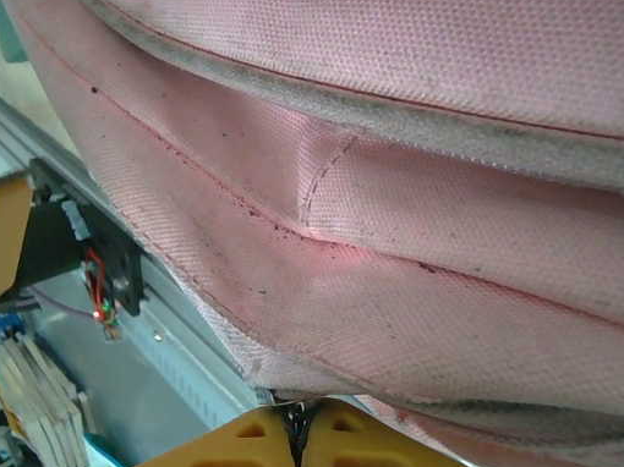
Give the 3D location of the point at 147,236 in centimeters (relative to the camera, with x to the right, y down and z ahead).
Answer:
(-3.5, 0.1, 10.1)

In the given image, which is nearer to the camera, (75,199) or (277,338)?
(277,338)

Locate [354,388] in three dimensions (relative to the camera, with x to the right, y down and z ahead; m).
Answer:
(0.007, 0.025, 0.078)

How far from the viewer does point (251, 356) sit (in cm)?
8.7

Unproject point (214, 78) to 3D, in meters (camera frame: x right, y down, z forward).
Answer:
(-0.020, -0.031, 0.098)

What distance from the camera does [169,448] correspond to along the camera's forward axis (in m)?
0.462

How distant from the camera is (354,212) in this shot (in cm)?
8.6

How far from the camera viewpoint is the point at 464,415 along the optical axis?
74 millimetres

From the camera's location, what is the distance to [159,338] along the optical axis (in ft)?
1.218

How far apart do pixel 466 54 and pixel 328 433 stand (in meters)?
0.061

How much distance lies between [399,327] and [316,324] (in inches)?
0.60

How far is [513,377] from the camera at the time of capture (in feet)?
0.221

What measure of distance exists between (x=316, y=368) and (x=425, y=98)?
0.046 metres

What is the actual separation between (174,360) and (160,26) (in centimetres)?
30.9

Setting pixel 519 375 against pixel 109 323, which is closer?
pixel 519 375

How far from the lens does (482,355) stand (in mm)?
70

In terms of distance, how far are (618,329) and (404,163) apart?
0.040m

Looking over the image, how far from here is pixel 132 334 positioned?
41.9cm

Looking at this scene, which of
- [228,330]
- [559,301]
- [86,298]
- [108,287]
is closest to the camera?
[559,301]

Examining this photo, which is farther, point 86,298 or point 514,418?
point 86,298

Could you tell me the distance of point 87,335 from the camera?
55.3 centimetres

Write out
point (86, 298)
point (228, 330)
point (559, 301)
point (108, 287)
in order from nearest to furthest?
point (559, 301), point (228, 330), point (108, 287), point (86, 298)

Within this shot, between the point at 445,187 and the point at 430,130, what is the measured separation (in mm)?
11
